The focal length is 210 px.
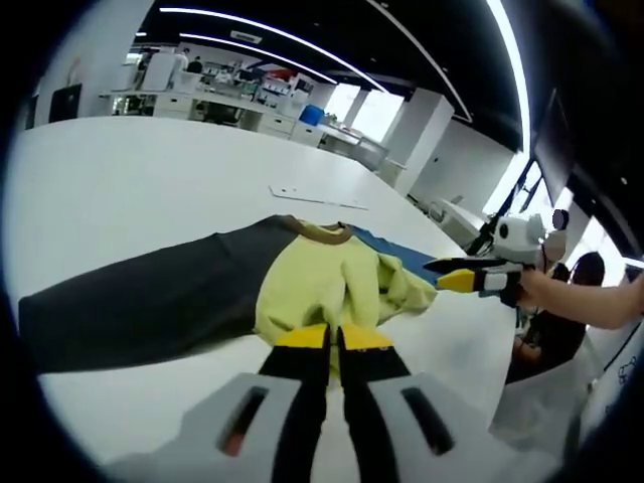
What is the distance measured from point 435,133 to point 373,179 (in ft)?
13.704

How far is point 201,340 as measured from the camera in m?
0.145

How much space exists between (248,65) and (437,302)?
7553 millimetres

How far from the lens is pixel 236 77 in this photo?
432.7 cm

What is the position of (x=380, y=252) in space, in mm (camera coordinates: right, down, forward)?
(99, 32, 420)

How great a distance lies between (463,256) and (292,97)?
235.6 centimetres

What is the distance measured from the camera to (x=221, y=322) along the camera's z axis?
0.545ft

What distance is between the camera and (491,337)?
0.340 m

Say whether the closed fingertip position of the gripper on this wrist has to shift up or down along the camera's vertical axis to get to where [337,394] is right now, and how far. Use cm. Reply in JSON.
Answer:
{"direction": "down", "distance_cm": 9.8}

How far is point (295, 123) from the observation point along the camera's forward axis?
214.9cm

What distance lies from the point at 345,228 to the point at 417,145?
4408mm

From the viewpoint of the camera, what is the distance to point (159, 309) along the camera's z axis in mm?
140

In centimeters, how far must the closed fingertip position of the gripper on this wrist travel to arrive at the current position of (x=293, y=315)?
9.7

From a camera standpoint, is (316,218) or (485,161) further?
(485,161)

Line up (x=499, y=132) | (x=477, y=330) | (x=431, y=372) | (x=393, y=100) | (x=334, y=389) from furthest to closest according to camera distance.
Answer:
(x=393, y=100)
(x=499, y=132)
(x=477, y=330)
(x=431, y=372)
(x=334, y=389)

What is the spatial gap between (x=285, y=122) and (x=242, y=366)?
241.9 centimetres

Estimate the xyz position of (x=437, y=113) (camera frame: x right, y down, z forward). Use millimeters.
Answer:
(2292, -2669, 3632)

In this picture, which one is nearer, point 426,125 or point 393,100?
point 426,125

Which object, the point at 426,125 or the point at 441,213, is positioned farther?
the point at 426,125

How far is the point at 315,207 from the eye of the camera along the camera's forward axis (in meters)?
0.462

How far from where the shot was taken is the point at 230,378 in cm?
13.3

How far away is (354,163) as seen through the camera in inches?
46.16

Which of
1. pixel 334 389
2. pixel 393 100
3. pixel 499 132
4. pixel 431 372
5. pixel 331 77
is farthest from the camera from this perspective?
pixel 331 77

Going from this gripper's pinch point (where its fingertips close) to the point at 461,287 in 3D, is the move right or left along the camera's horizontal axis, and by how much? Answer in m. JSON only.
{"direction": "right", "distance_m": 0.165}

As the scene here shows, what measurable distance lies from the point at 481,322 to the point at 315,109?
272.5 centimetres

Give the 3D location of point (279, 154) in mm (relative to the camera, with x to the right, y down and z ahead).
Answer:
(-181, -283, 684)

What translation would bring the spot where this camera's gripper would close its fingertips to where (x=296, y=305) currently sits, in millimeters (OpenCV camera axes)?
(-36, 26, 99)
